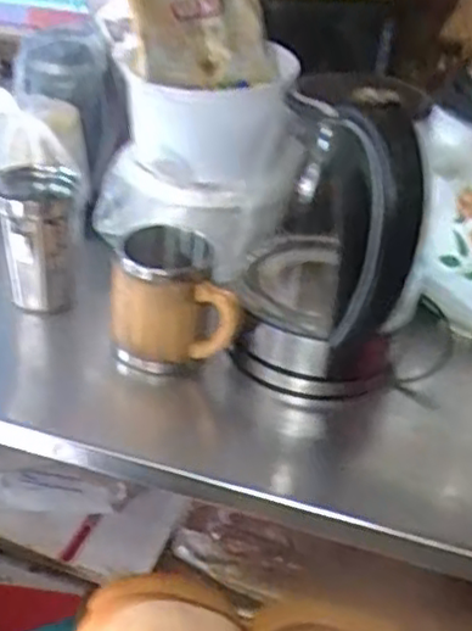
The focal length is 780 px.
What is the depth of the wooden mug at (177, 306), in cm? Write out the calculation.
Endpoints: (163, 224), (163, 375)
True size ≈ 13.5 cm
Apparent size = 375 - 224 = 151 px
Depth = focal length × true size / apparent size = 780 × 13.5 / 151 = 69.7 cm
